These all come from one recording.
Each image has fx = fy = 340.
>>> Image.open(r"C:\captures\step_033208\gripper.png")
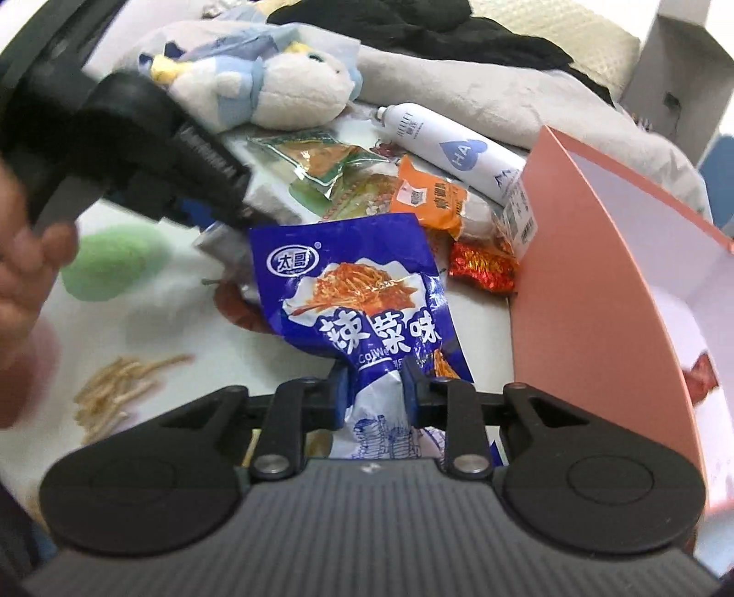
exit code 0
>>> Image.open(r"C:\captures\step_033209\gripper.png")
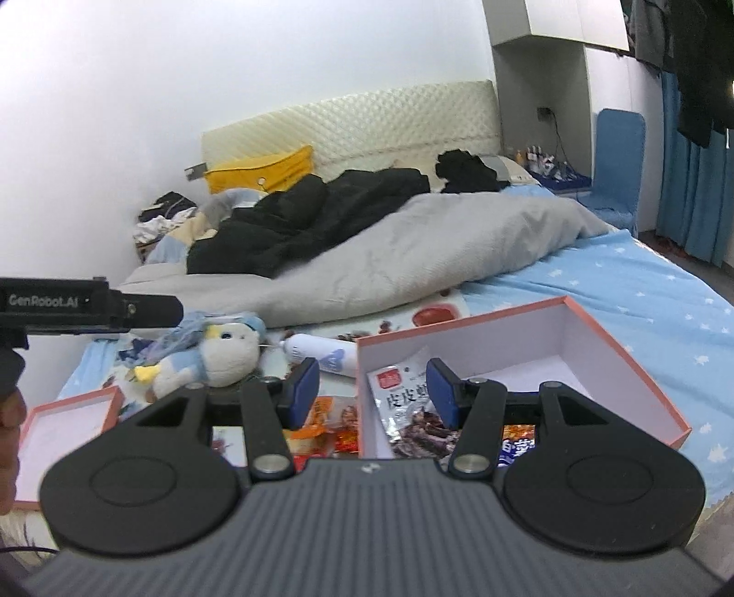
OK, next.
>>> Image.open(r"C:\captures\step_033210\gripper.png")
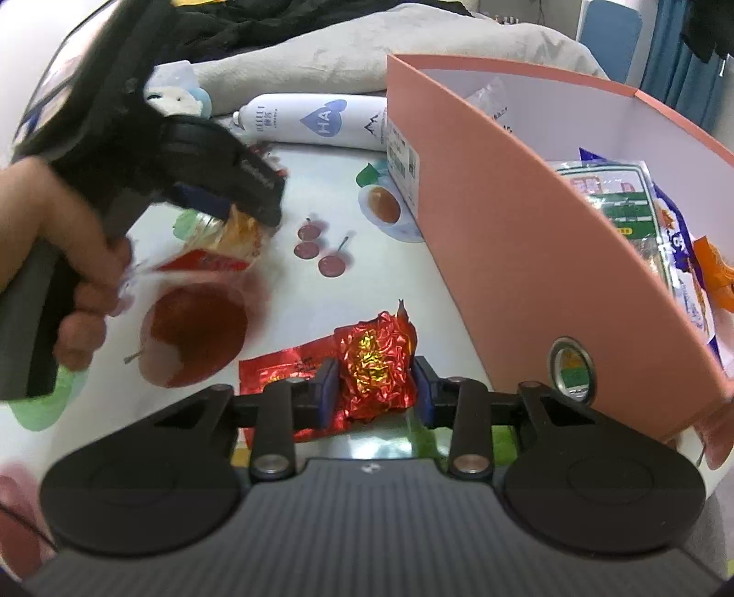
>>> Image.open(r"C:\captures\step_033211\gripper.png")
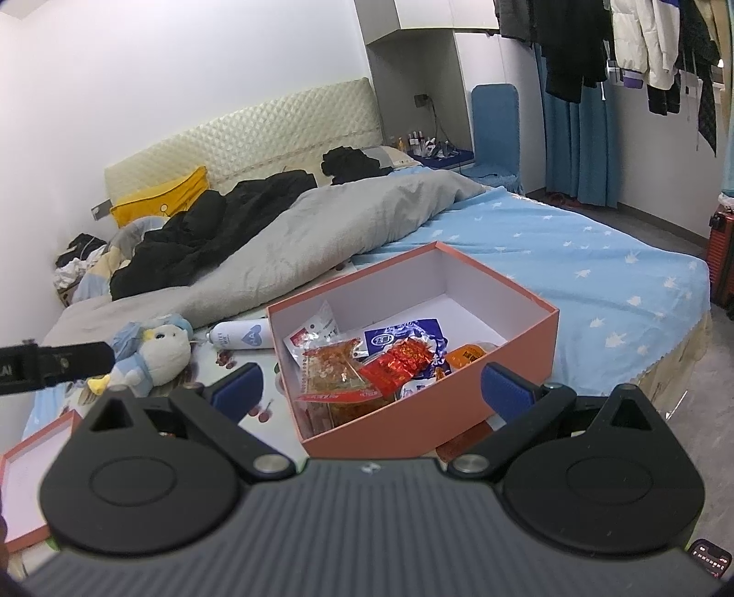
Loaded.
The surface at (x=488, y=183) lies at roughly 165 centimetres from the camera.
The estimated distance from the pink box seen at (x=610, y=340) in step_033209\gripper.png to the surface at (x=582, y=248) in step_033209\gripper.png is 53 centimetres.
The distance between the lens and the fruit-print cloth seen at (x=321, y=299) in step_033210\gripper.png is 21 centimetres.
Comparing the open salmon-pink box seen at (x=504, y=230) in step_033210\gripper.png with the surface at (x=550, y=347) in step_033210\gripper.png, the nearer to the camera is the surface at (x=550, y=347) in step_033210\gripper.png.
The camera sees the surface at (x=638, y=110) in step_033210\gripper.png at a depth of 28 centimetres.
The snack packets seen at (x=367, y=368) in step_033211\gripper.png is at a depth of 44 centimetres.
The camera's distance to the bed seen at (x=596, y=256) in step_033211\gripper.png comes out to 63 centimetres.
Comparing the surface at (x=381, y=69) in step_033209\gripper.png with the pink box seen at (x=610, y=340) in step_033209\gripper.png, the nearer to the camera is the pink box seen at (x=610, y=340) in step_033209\gripper.png.
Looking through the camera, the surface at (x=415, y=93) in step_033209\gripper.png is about 172 centimetres away.
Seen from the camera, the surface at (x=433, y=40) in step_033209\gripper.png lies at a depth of 163 centimetres.
